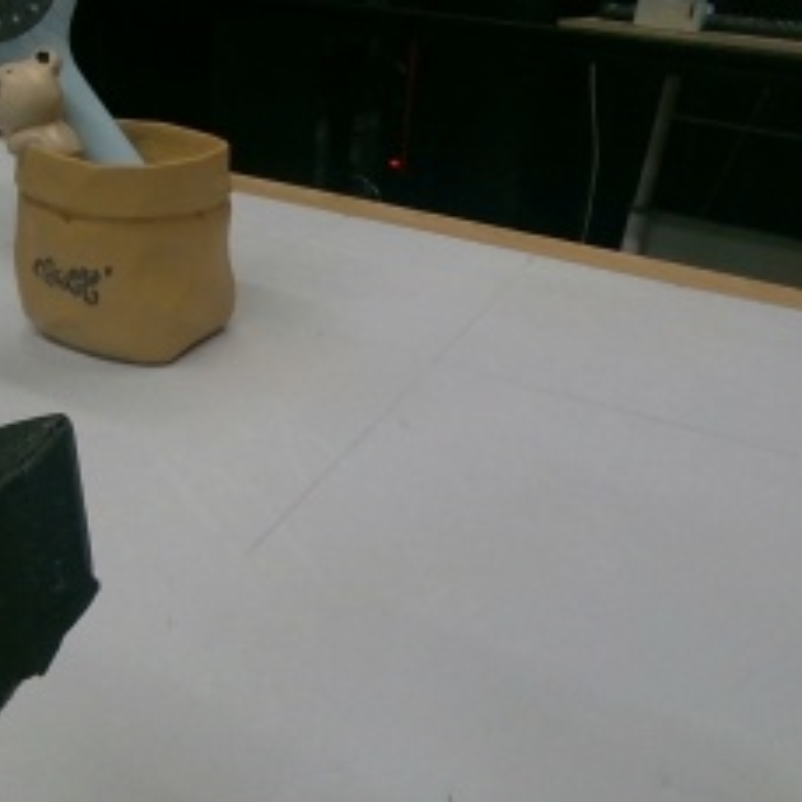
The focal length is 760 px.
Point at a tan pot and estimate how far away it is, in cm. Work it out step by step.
Location: (124, 278)
Edges: (15, 243), (225, 243)
Apparent span = 225 − 15 = 210 px
Real span ≈ 7.8 cm
Depth = focal length × real span ÷ apparent span = 760 × 7.8 ÷ 210 = 28.2 cm
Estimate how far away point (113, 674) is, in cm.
17.2
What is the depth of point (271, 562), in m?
0.207
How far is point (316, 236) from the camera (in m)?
0.439
